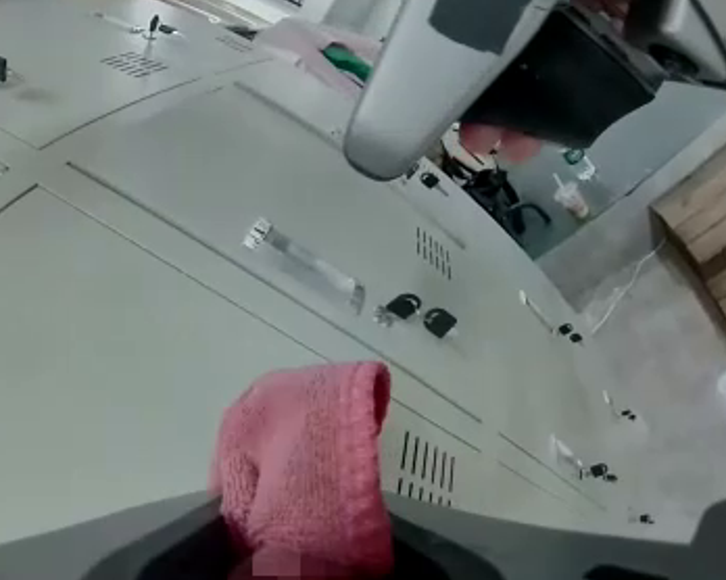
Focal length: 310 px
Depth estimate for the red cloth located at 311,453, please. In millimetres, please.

Looks like 73 millimetres.

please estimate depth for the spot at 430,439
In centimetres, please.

Looks like 23.9 centimetres.

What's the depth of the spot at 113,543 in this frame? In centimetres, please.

It's 4.3 centimetres away.

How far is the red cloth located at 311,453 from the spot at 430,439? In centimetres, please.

Roughly 19.5 centimetres.

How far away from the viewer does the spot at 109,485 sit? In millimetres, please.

About 91 millimetres from the camera.

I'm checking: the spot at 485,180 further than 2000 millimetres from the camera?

No

